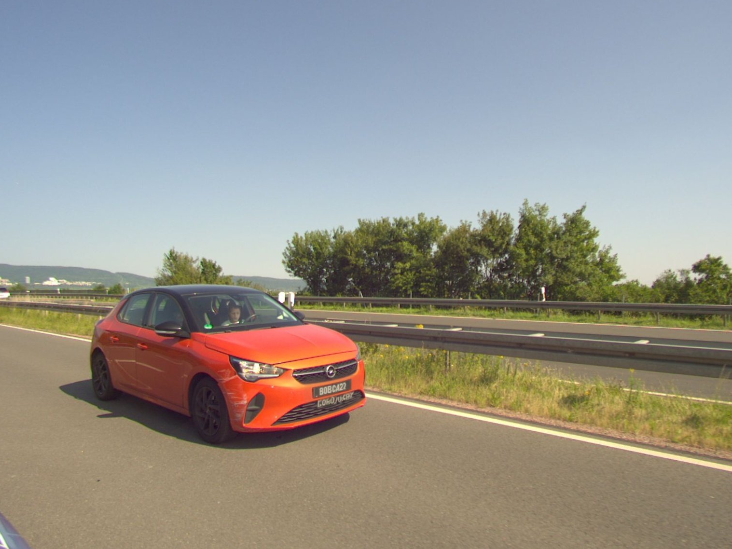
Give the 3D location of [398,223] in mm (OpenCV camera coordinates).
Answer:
(2078, -3166, 30783)

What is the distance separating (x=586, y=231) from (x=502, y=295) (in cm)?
583

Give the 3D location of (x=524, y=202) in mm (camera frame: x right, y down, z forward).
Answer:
(8821, -3884, 26695)

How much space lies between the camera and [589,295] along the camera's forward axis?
22.4 meters

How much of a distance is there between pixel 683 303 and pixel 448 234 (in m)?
12.3

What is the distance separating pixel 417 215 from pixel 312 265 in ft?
27.2

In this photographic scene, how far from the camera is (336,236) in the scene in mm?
34945

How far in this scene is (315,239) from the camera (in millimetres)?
33866

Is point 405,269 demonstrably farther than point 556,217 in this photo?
Yes

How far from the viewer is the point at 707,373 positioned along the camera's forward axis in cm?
492

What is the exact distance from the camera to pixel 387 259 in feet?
100

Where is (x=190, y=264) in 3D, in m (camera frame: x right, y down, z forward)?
(-18.34, -1.07, 50.33)

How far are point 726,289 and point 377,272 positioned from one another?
17643 mm

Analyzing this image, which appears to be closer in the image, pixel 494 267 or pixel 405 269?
pixel 494 267

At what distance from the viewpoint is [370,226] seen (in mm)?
31609

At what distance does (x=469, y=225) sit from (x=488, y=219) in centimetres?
111

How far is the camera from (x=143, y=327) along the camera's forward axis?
5923 mm

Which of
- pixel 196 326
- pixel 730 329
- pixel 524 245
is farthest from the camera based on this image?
pixel 524 245

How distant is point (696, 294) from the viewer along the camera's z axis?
21.5 meters

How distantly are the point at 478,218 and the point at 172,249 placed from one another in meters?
32.5

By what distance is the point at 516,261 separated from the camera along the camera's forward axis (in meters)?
25.5

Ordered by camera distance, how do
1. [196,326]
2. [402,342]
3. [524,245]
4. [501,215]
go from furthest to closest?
1. [501,215]
2. [524,245]
3. [402,342]
4. [196,326]

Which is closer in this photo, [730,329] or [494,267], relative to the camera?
[730,329]
